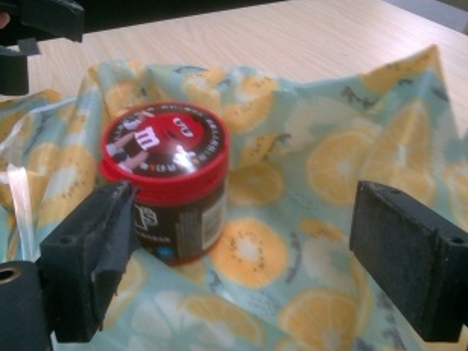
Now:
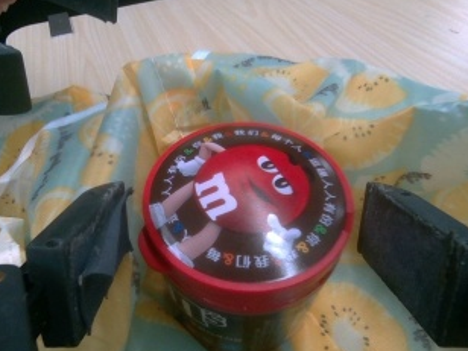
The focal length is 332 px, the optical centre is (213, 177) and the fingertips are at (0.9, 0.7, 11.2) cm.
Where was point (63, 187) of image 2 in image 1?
[47, 141]
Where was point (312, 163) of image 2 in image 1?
[207, 121]
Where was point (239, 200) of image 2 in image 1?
[160, 139]
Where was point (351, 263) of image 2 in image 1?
[253, 205]
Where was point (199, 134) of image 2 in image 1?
[139, 108]
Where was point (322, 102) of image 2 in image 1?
[218, 89]
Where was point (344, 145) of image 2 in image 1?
[236, 117]
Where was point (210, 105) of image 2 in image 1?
[146, 92]
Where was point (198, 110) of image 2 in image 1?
[138, 95]
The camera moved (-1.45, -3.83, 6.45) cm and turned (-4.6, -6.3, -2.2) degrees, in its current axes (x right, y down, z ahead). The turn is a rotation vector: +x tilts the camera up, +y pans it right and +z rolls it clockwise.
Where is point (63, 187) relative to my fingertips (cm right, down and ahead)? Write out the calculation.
Same point in image 1: (47, 141)
Lens distortion: small
Without the rotation = (47, 141) rotated by (4.6, 6.3, 2.2) degrees = (91, 111)
Shift in y = 111 − 187 = -76 px
Pixels from centre = 111 − 177 = -66 px
Depth = (focal length × move down − pixels from centre × move ahead) ÷ shift = (332 × (-3.83) − (-66) × 6.45) ÷ (-76) = (-1271.56 − (-425.7)) ÷ (-76) = -845.86 ÷ (-76) = 11.1 cm
Right of the camera = (x − centre x) × depth ÷ focal length = (63 − 213) × 11.1 ÷ 332 = -5.0 cm
Down from the camera = (y − centre y) × depth ÷ focal length = (187 − 177) × 11.1 ÷ 332 = 0.3 cm
From the fingertips = (right, down, depth) − fingertips = (-5.0, 0.3, 11.1) − (0.9, 0.7, 11.2) = (-5.9, -0.4, -0.1) cm
Between the fingers? no
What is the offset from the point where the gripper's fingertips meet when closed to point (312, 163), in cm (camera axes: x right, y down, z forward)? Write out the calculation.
Same point in image 1: (207, 121)
Lens distortion: small
Without the rotation = (207, 121) rotated by (4.6, 6.3, 2.2) degrees = (247, 93)
Shift in y = 93 − 163 = -70 px
Pixels from centre = 93 − 177 = -84 px
Depth = (focal length × move down − pixels from centre × move ahead) ÷ shift = (332 × (-3.83) − (-84) × 6.45) ÷ (-70) = (-1271.56 − (-541.8)) ÷ (-70) = -729.76 ÷ (-70) = 10.4 cm
Right of the camera = (x − centre x) × depth ÷ focal length = (312 − 213) × 10.4 ÷ 332 = 3.1 cm
Down from the camera = (y − centre y) × depth ÷ focal length = (163 − 177) × 10.4 ÷ 332 = -0.4 cm
From the fingertips = (right, down, depth) − fingertips = (3.1, -0.4, 10.4) − (0.9, 0.7, 11.2) = (2.2, -1.1, -0.8) cm
Between the fingers? maybe
